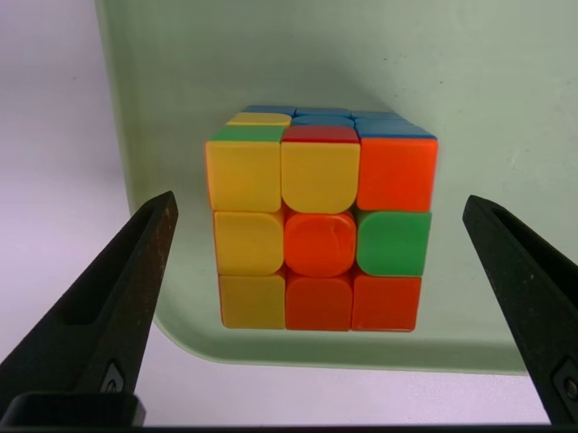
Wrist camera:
gripper opening for the puzzle cube	0.7 in
the puzzle cube distance to camera	4.0 in
